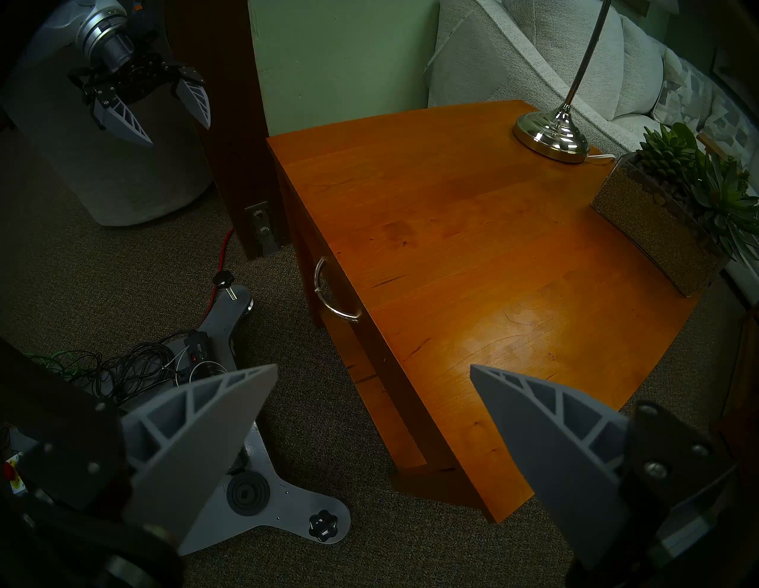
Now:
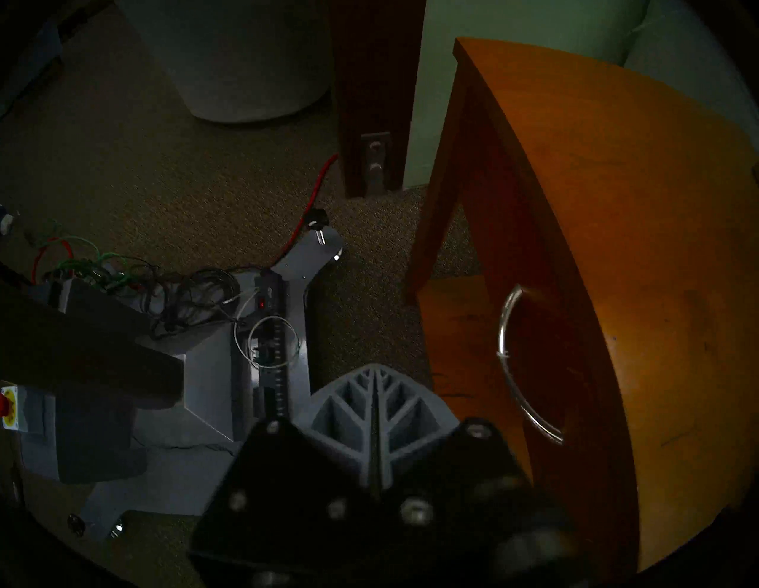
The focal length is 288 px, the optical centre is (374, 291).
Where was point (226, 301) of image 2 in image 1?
[164, 367]
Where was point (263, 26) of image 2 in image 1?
[148, 139]
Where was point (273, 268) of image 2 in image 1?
[198, 329]
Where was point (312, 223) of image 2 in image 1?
[221, 284]
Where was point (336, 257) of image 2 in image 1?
[249, 308]
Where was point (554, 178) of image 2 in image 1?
[311, 199]
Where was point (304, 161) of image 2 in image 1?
[205, 241]
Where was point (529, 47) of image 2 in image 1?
[309, 129]
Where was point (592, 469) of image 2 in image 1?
[361, 316]
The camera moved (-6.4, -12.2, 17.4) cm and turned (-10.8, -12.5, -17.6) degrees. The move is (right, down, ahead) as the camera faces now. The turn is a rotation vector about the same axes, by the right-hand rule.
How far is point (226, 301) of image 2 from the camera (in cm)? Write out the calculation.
In image 1: (164, 367)
Lens distortion: too large to triangulate
Estimated depth ≈ 65.9 cm
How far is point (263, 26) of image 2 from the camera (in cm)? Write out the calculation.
In image 1: (148, 139)
Lens distortion: too large to triangulate
Estimated depth ≈ 69.3 cm
